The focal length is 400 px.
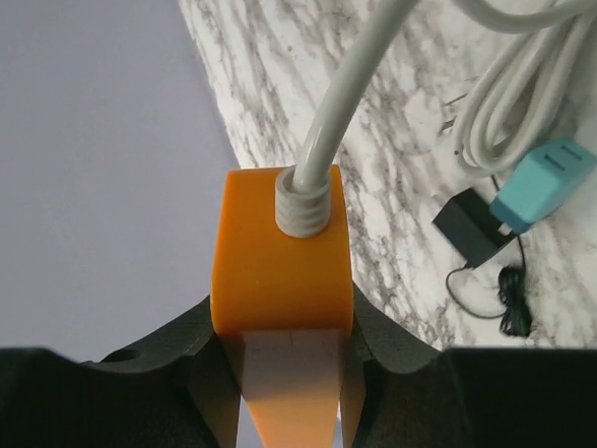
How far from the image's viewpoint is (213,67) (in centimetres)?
63.2

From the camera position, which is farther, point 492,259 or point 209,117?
point 209,117

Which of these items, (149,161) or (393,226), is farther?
(149,161)

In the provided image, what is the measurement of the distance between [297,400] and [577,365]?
0.107m

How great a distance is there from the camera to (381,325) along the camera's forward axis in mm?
91

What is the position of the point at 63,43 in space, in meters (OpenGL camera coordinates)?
(-0.346, 0.266, -0.593)

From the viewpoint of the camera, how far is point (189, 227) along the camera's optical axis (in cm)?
69.0

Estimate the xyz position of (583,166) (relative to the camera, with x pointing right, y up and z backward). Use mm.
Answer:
(155, 32, -210)

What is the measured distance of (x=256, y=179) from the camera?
10.8 cm

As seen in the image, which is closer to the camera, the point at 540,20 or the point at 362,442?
the point at 362,442

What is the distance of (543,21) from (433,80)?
110mm

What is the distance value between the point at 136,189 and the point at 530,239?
1.872 feet

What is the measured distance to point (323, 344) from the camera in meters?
0.095

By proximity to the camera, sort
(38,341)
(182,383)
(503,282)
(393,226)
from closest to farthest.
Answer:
1. (182,383)
2. (503,282)
3. (393,226)
4. (38,341)

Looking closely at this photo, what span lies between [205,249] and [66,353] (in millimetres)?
261

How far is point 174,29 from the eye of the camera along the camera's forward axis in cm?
66.5

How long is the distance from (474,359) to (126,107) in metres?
0.696

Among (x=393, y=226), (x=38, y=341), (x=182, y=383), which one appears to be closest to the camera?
(x=182, y=383)

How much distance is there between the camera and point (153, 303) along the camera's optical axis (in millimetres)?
665

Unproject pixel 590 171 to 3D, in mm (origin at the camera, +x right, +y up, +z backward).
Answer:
(163, 30, -216)

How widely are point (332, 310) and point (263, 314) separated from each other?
0.015m

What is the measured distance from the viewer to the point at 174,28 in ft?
2.181

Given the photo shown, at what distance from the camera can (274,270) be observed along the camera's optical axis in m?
0.090
